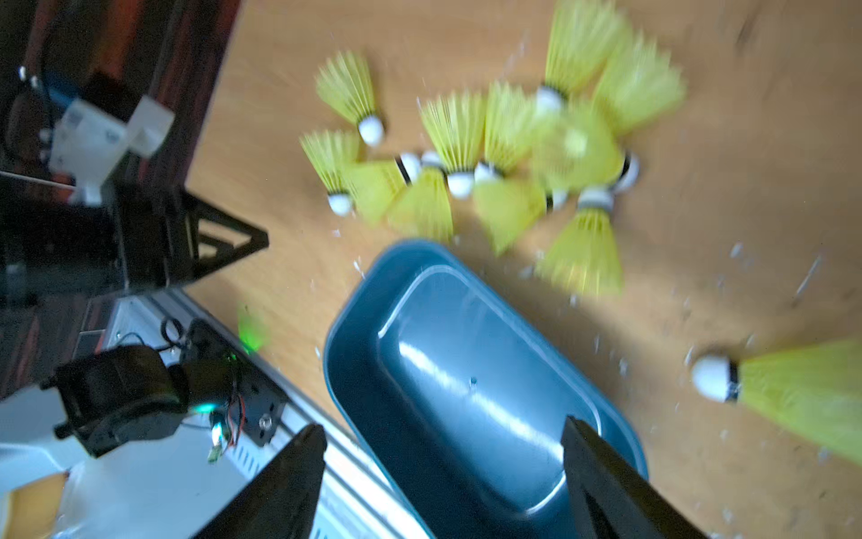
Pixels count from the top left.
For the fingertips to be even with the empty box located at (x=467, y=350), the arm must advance 6 inches.
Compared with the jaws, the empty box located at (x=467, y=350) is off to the right.
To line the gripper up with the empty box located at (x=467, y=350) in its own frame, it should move 1 inch to the right and 4 inches down.
